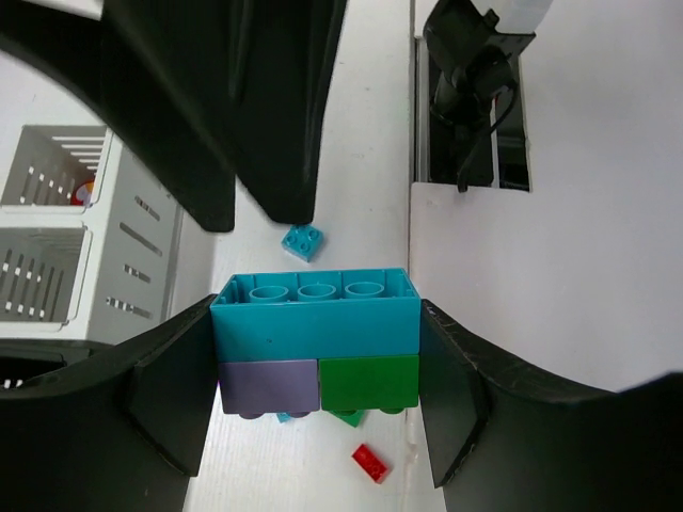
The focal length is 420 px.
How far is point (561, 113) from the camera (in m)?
0.488
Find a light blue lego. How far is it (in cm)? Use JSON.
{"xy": [333, 314], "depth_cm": 12.5}
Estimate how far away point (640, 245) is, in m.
0.439
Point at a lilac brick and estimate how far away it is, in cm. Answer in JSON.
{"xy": [254, 386], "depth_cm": 13.3}
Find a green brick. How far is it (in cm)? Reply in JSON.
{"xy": [354, 383], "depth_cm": 13.3}
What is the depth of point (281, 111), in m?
0.106
